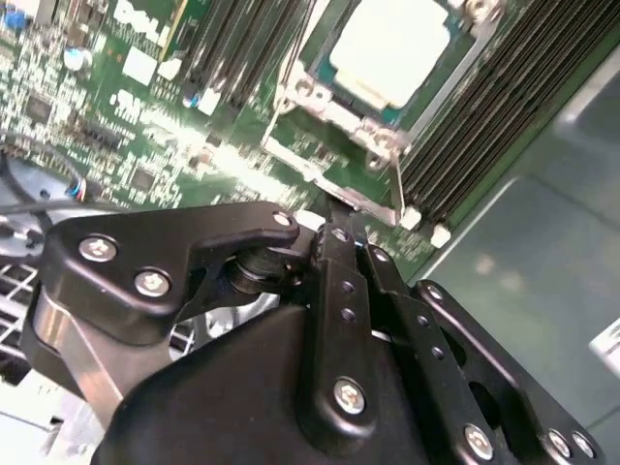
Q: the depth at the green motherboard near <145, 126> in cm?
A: It's roughly 19.5 centimeters from the lens.
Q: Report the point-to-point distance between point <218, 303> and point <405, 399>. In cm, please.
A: About 5.6 centimeters apart.
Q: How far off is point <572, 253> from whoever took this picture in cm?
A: Its depth is about 14.9 centimeters.
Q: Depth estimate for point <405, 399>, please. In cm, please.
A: Depth: 7.9 centimeters.
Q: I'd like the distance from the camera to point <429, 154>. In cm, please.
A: Estimated at 19.9 centimeters.
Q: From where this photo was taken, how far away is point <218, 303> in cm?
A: Roughly 10.9 centimeters from the viewpoint.
